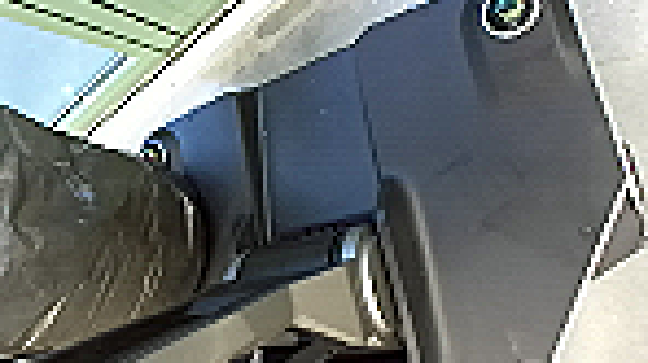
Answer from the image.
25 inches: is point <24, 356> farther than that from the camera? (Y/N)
N.
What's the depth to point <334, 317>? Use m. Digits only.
0.322
